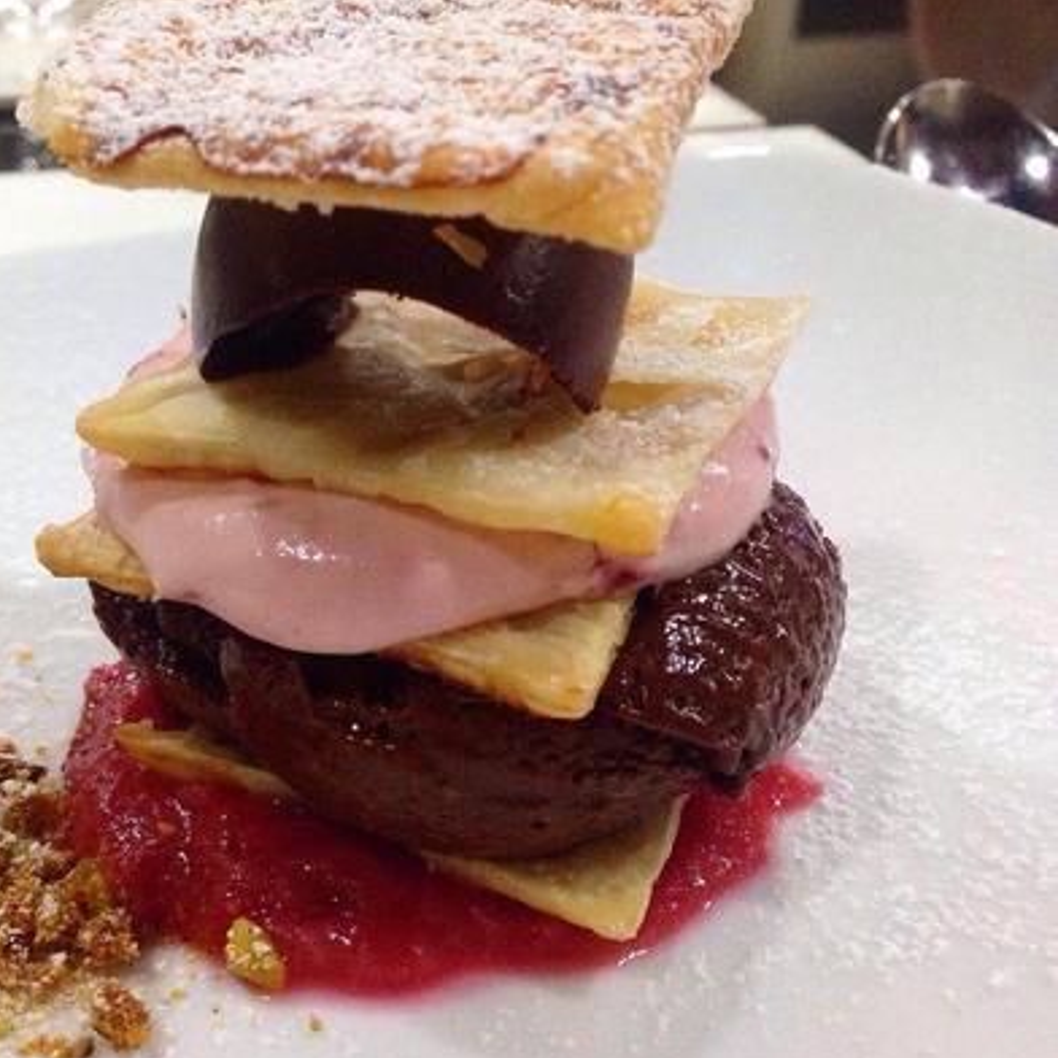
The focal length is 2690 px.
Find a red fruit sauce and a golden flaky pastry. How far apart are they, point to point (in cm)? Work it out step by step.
Red fruit sauce: at (357, 875), depth ≈ 27.8 cm
Golden flaky pastry: at (403, 76), depth ≈ 24.8 cm
Offset across the image ≈ 7.8 cm
Depth offset = 27.8 - 24.8 = 3.0 cm
Straight-line distance = √(offset across the image² + depth offset²) = √(7.8² + 3.0²) = 8.4 cm
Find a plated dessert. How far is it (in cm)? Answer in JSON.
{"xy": [435, 427], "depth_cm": 26.8}
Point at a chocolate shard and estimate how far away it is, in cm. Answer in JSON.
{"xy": [398, 257], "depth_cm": 25.9}
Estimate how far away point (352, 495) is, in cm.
26.7
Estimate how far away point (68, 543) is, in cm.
28.6
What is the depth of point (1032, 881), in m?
0.278
